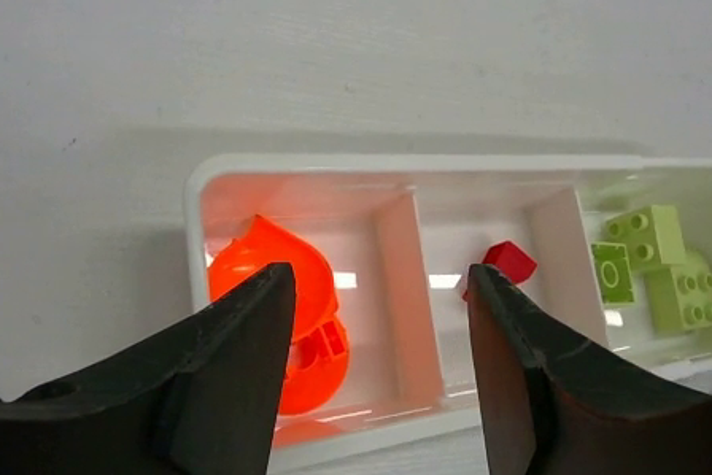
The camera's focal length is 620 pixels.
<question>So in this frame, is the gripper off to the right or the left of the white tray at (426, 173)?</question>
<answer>Left</answer>
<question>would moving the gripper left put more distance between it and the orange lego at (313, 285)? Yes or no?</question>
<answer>No</answer>
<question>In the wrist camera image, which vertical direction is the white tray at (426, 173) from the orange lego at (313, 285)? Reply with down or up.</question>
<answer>Up</answer>
